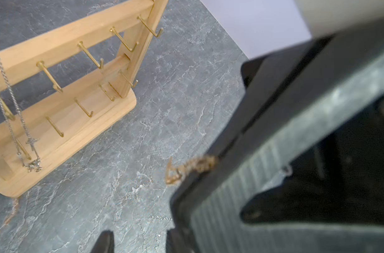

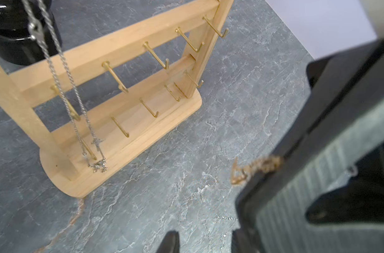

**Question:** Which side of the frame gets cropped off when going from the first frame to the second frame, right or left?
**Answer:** right

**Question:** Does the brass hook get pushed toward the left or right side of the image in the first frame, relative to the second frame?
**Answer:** left

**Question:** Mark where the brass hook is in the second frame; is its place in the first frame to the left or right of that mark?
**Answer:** left

